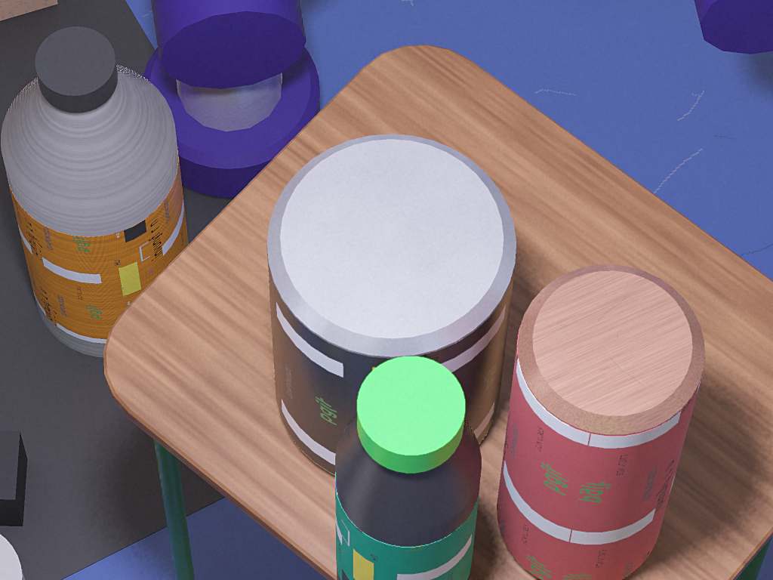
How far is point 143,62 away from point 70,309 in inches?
5.99

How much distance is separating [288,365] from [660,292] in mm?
129

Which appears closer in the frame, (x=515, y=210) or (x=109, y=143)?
(x=515, y=210)

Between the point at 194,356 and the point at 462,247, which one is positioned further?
the point at 194,356

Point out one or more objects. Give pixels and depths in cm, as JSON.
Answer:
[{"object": "bottle", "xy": [407, 477], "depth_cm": 80.0}]

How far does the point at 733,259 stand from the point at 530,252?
69mm

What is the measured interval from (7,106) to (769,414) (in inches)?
18.39

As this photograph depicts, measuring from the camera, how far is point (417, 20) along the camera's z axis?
4.261ft

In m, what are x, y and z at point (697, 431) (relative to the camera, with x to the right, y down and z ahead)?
(0.102, 0.046, 0.934)

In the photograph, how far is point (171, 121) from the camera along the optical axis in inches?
44.01

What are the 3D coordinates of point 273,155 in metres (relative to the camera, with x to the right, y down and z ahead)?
(-0.049, -0.058, 1.231)

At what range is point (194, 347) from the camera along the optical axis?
0.945 m

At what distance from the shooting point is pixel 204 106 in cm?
121.7

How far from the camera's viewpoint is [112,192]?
109.8 cm

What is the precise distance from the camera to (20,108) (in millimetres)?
1104

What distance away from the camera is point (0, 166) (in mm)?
1263

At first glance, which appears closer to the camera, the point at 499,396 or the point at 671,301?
the point at 671,301

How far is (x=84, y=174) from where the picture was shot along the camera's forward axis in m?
1.092
